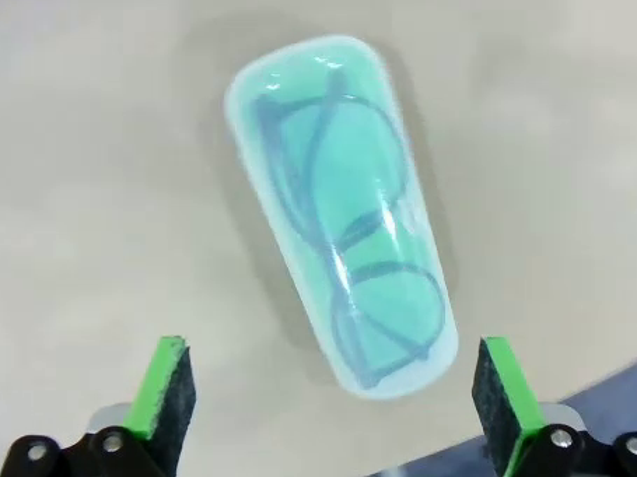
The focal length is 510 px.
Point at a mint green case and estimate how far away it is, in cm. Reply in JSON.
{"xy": [311, 107], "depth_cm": 17.8}
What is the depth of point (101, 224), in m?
0.205
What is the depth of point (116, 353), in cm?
23.2
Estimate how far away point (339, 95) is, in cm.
17.9
